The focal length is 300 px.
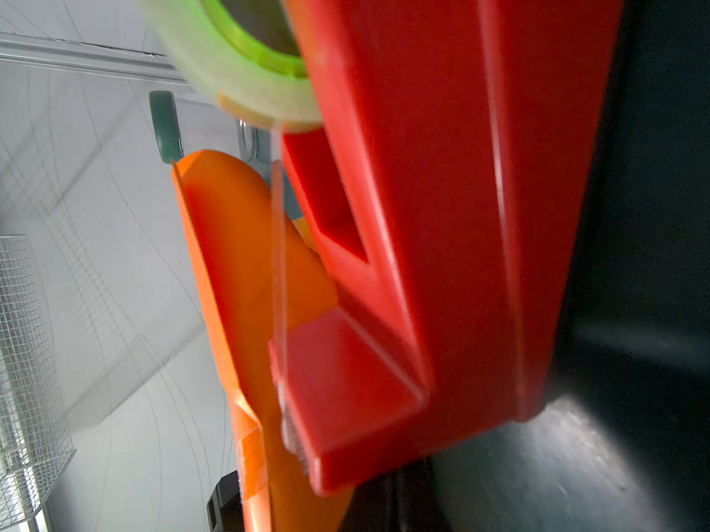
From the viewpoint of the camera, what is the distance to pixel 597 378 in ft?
0.232

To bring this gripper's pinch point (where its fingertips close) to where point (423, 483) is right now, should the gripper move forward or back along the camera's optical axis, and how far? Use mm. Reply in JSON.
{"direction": "back", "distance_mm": 27}

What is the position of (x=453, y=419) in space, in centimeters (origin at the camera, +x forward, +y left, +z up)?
(7.2, -2.5, -3.5)

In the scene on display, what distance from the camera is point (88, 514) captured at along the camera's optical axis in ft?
2.114

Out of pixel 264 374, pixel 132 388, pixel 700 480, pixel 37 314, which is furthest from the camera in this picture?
pixel 132 388

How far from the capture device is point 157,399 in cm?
66.9

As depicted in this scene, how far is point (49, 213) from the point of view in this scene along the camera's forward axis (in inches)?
22.65

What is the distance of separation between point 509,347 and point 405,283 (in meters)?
0.036

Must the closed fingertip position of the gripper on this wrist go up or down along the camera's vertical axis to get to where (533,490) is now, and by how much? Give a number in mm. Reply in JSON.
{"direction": "down", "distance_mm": 22}

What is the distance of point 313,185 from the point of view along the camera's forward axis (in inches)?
3.23

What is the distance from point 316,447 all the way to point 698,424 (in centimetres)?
7.9

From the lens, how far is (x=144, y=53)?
0.566 m

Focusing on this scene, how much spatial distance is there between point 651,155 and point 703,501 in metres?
0.069

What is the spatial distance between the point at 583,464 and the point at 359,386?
0.221 ft

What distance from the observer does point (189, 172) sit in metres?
0.123

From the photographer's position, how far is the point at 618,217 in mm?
62

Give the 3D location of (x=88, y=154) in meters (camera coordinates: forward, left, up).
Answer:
(0.585, 0.468, 0.186)

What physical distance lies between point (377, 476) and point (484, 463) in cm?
6.8

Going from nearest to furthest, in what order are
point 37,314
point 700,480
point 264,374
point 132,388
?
point 700,480 → point 264,374 → point 37,314 → point 132,388

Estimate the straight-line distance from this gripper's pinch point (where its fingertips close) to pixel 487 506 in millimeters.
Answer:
63

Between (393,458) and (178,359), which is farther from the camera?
(178,359)

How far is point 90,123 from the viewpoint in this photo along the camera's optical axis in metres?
0.581

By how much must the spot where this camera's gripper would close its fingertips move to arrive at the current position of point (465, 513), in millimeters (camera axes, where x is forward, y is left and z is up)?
(33, -38, -54)

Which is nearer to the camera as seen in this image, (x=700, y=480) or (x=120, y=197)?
(x=700, y=480)

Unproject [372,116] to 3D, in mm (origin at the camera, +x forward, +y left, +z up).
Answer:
(43, -3, 21)

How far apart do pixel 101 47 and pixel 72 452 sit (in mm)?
673
